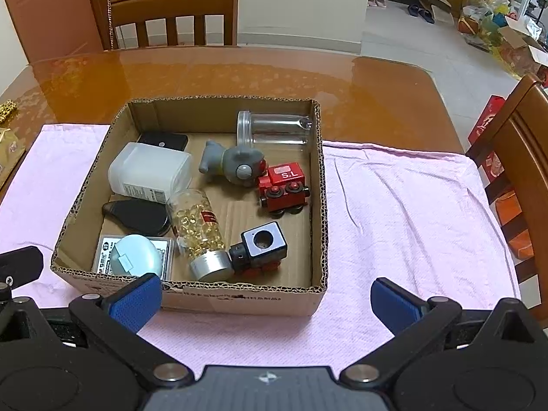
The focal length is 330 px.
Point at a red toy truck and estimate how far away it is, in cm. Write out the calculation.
Pixel: (284, 190)
Edges: (259, 194), (305, 185)
Apparent span = sqrt((305 - 259)^2 + (194 - 185)^2) = 47 px
Real span: about 4.9 cm
Depth = focal length * real span / apparent span = 330 * 4.9 / 47 = 34.4 cm
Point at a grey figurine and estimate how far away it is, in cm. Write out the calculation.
Pixel: (240, 164)
Edges: (202, 155), (264, 171)
Apparent span = sqrt((264 - 202)^2 + (171 - 155)^2) = 64 px
Real span: about 7.2 cm
Depth = focal length * real span / apparent span = 330 * 7.2 / 64 = 37.1 cm
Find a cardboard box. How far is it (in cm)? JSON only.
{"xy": [294, 290], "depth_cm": 24.4}
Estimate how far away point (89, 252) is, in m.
0.313
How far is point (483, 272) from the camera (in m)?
0.325
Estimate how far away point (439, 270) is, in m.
0.327
